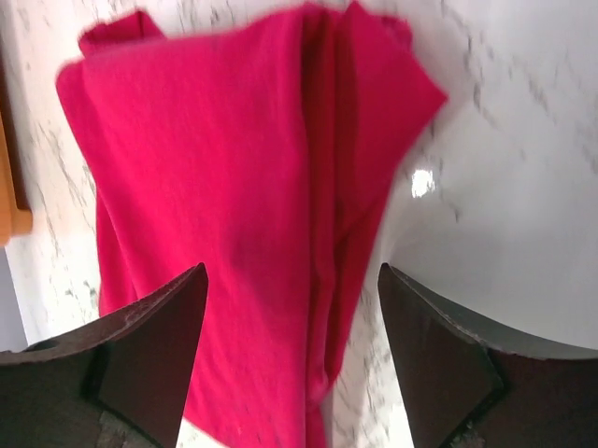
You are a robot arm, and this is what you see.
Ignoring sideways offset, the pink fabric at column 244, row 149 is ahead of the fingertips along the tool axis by three centimetres.
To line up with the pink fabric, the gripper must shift left.
